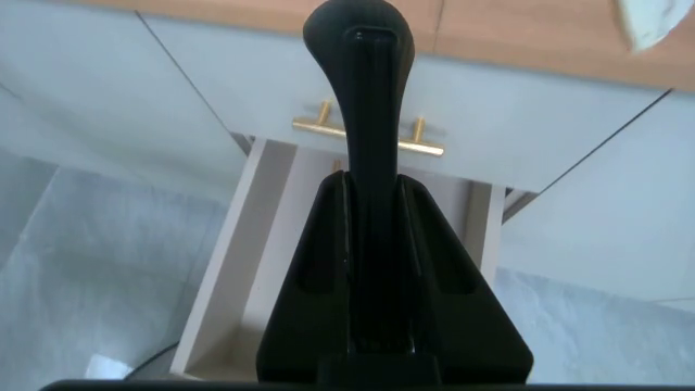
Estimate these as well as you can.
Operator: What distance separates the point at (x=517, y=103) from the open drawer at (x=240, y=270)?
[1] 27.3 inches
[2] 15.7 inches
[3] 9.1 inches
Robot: 2
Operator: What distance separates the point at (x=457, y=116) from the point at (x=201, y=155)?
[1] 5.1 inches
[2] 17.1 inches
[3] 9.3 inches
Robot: 2
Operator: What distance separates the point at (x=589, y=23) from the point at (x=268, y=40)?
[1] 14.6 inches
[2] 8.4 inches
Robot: 2
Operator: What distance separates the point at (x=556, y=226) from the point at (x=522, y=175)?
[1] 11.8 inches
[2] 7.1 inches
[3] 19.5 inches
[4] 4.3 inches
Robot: 2
